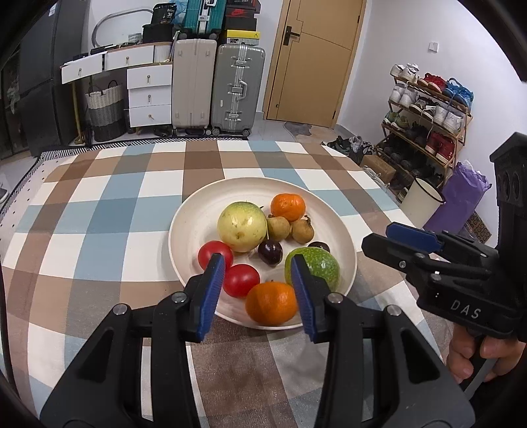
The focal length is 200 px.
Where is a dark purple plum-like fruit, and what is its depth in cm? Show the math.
Pixel: (269, 250)
Edge pixels: (261, 242), (280, 261)
Size in the image = √((280 - 261)² + (261 - 242)²) = 27 px
True size ≈ 2.6 cm
Distance = focal length × true size / size in the image = 200 × 2.6 / 27 = 19.3 cm
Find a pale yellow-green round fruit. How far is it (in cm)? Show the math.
Pixel: (242, 223)
Edge pixels: (223, 210), (261, 241)
Size in the image = √((261 - 223)² + (241 - 210)²) = 49 px
True size ≈ 4.5 cm
Distance = focal length × true size / size in the image = 200 × 4.5 / 49 = 18.4 cm
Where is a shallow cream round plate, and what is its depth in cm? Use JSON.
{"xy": [193, 227], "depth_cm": 21.5}
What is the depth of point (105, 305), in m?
0.133
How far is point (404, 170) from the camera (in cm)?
117.8
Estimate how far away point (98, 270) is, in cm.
15.6
